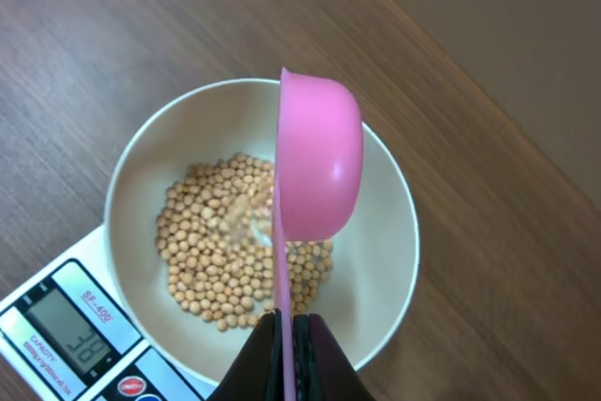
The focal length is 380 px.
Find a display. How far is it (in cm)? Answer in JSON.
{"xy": [81, 345], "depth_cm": 22.4}
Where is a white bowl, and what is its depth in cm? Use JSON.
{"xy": [217, 122], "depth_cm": 23.3}
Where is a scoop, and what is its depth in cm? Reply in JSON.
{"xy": [321, 133], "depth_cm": 12.0}
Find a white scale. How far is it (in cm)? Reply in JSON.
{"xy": [60, 330], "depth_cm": 22.3}
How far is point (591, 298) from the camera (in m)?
0.383
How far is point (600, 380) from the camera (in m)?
0.353
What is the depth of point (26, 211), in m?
0.253
